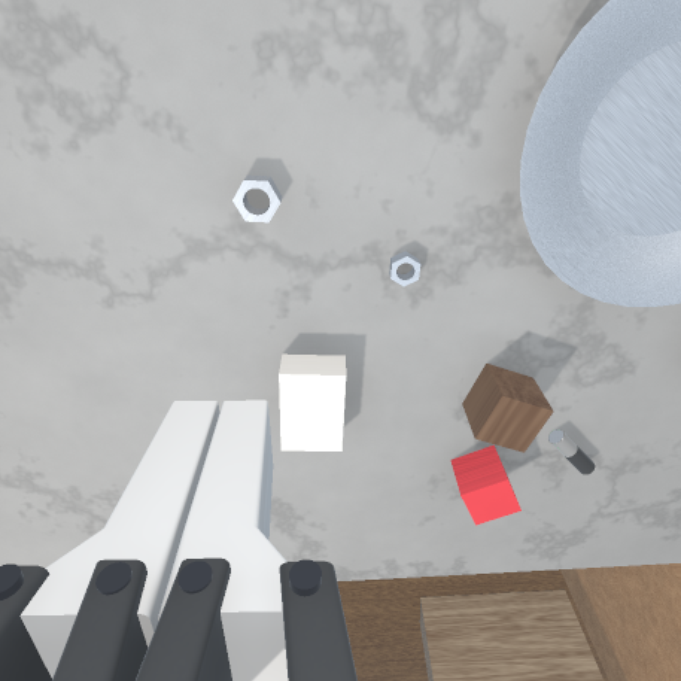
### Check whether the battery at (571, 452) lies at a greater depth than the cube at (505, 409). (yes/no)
yes

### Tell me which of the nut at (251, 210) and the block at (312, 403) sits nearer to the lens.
the nut

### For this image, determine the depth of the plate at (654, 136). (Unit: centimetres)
approx. 29.4 centimetres

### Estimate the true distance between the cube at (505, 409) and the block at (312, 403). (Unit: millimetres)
approx. 139 millimetres

